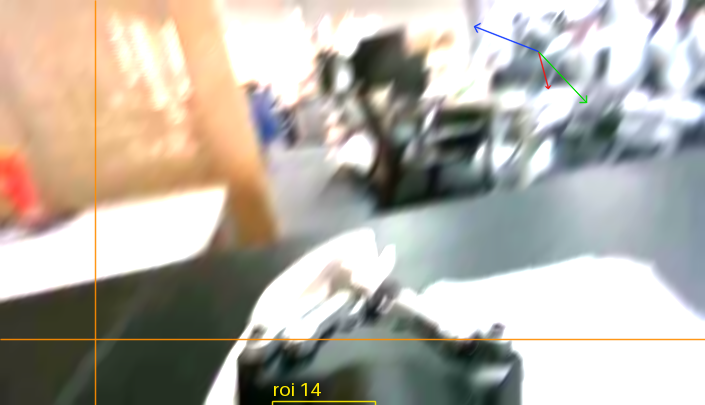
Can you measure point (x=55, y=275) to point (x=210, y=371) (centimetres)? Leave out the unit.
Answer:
55.5
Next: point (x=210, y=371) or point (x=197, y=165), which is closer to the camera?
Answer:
point (x=210, y=371)
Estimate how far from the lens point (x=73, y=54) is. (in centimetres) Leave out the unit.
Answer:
117.4
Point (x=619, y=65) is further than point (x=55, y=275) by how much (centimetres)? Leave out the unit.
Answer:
101.3
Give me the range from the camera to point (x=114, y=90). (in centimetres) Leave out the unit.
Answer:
122.1
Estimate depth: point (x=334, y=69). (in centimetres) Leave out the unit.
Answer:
367.6
